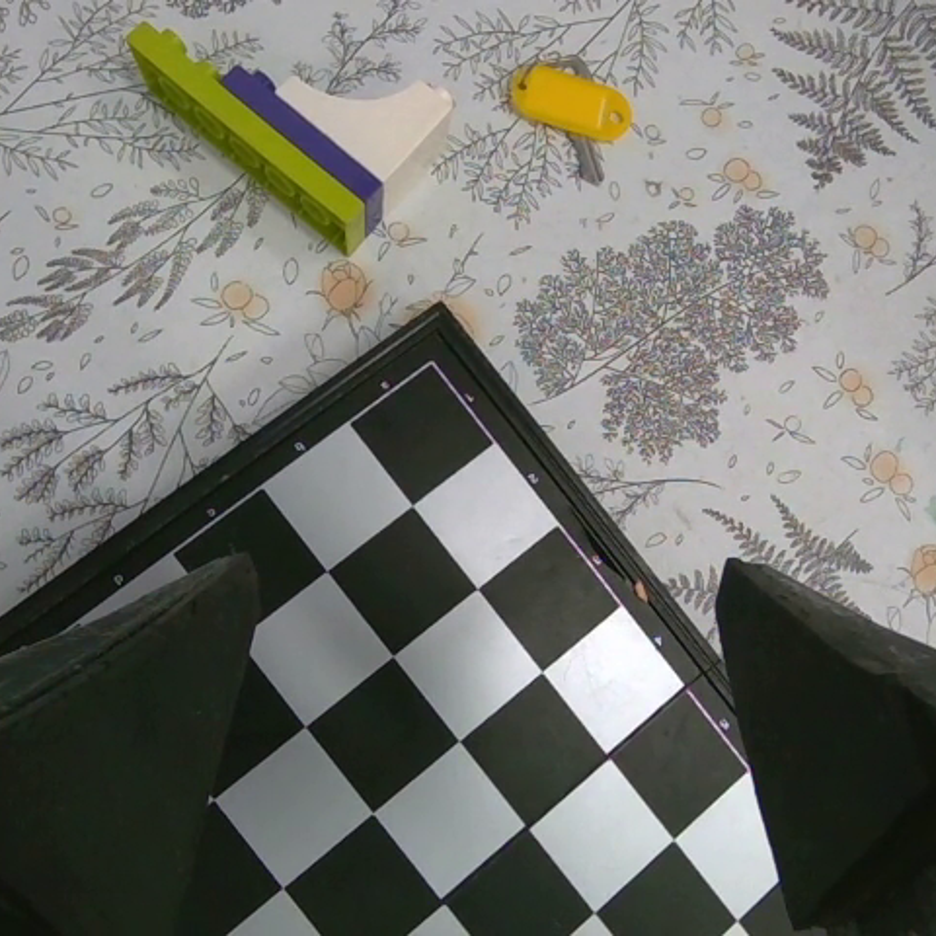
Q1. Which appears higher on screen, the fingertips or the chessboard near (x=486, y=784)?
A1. In the picture, the fingertips appear higher than the chessboard near (x=486, y=784).

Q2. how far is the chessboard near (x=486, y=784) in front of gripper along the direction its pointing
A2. Looks like 0.018 m.

